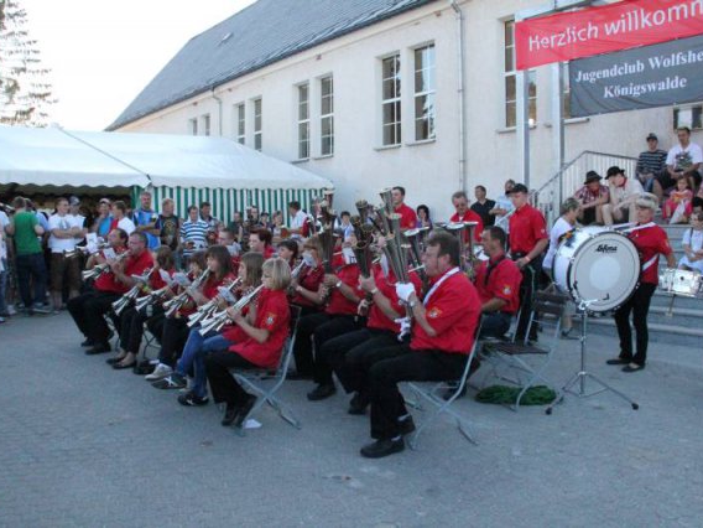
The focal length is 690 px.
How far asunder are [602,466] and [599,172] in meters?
9.03

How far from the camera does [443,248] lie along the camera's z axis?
16.1 feet

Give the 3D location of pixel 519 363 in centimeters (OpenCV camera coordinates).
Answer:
(147, 87, 608)

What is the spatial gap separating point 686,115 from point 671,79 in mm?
2448

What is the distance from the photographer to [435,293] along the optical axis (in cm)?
486

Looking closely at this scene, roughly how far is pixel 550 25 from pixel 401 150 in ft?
23.3

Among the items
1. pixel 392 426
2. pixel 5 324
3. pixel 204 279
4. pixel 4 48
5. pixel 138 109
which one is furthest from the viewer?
pixel 4 48

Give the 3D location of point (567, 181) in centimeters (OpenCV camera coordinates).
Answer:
(392, -150, 1261)

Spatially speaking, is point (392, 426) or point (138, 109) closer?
point (392, 426)

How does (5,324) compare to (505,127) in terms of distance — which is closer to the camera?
(5,324)

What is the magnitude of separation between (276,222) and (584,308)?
8.82 m

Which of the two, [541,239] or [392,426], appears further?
[541,239]

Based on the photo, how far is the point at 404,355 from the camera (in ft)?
16.4

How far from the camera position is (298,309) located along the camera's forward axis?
18.9ft

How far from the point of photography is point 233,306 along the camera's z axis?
550 centimetres

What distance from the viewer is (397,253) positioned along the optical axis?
5.11 meters

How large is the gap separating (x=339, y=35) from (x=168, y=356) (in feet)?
46.8

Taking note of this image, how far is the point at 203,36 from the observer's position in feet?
115

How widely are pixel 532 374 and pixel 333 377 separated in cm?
199

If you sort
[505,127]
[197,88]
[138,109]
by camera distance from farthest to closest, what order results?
[138,109], [197,88], [505,127]

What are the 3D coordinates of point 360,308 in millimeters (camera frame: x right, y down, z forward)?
(78, 372, 5853)

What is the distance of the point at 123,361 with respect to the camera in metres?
7.70

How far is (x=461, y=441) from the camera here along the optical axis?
513cm
